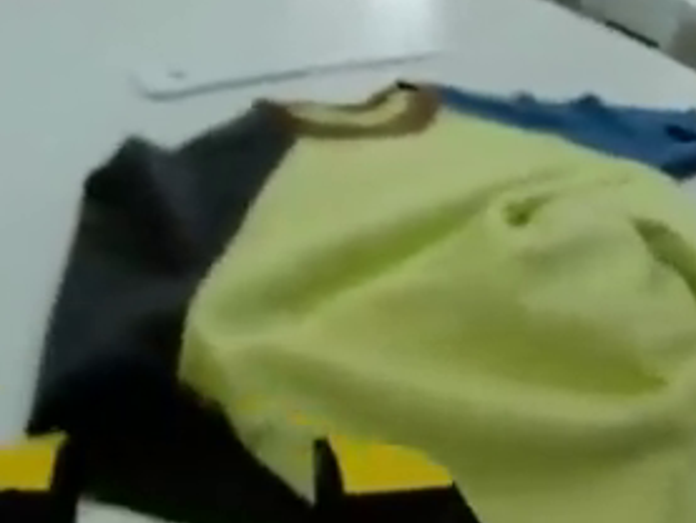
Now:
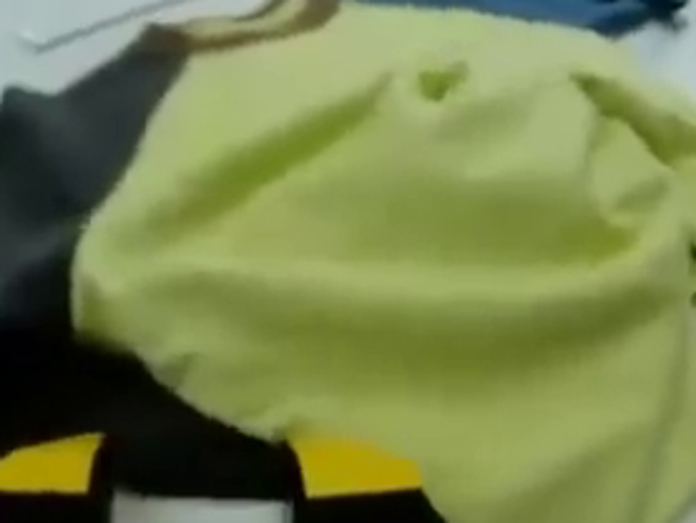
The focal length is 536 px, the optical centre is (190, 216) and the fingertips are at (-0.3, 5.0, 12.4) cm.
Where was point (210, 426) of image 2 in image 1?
[276, 485]
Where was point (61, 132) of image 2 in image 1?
[174, 190]
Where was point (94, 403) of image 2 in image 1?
[186, 457]
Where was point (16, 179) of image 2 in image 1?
[127, 228]
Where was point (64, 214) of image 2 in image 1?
[172, 273]
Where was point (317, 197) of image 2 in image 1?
[403, 300]
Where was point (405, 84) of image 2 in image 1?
[492, 206]
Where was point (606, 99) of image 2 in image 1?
[664, 247]
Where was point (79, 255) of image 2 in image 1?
[189, 316]
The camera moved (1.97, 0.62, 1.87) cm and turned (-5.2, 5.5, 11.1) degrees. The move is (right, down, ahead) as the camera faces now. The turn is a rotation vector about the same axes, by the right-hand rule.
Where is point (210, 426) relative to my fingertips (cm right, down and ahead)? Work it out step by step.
Same point in image 1: (276, 485)
Lens distortion: too large to triangulate
Depth by eye ≈ 12.6 cm
Right of the camera ≈ 0.5 cm
Down from the camera ≈ 5.2 cm
From the fingertips = (right, down, depth) - fingertips = (0.5, 5.2, 12.6) - (-0.3, 5.0, 12.4) = (0.8, 0.2, 0.2) cm
Is that point where the fingertips would close? yes
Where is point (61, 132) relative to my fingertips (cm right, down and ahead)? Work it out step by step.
Same point in image 1: (174, 190)
Lens distortion: too large to triangulate
Depth by eye ≈ 23.1 cm
Right of the camera ≈ -5.7 cm
Down from the camera ≈ -3.7 cm
From the fingertips = (right, down, depth) - fingertips = (-5.7, -3.7, 23.1) - (-0.3, 5.0, 12.4) = (-5.4, -8.7, 10.7) cm
Is that point where the fingertips would close? no
